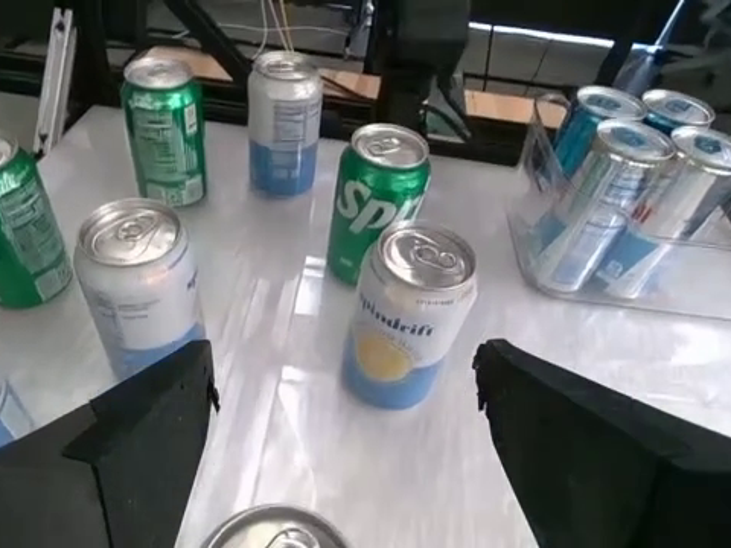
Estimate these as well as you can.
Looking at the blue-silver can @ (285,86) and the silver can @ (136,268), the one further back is the blue-silver can.
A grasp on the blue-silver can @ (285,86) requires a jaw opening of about 6.2 cm.
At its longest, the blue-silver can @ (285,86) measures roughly 12.5 cm.
